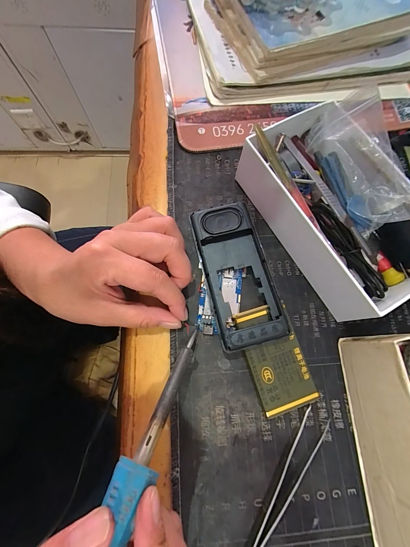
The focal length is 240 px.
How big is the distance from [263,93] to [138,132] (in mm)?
146

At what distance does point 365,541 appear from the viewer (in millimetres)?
173

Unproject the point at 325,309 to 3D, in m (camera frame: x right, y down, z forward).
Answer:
(0.107, 0.031, 0.214)

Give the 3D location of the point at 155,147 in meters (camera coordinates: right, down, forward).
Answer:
(-0.052, -0.134, 0.254)

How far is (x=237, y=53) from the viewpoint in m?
0.259

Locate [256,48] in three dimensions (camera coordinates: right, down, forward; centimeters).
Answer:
(5.4, -23.2, 24.1)

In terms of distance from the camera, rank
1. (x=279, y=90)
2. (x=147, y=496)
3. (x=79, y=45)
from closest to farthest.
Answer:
1. (x=147, y=496)
2. (x=279, y=90)
3. (x=79, y=45)

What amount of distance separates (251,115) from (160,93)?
0.348 ft

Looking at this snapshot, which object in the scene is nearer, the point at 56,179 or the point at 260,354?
the point at 260,354

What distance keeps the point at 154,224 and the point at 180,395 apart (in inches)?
5.36

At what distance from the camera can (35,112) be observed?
908 mm

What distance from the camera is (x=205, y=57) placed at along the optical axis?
0.867 ft

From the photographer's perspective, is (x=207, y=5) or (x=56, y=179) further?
(x=56, y=179)

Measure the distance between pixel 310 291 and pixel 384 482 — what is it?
0.447ft

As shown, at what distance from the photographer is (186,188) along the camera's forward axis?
0.792 feet

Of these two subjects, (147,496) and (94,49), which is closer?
(147,496)

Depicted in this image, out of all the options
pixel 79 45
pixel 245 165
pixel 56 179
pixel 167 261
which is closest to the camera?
pixel 167 261

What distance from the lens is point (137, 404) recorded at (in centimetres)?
19.6

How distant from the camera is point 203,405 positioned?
191 mm

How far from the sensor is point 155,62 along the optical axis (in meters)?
0.278

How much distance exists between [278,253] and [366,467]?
0.173 metres

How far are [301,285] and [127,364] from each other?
0.544 feet

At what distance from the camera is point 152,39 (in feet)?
0.931
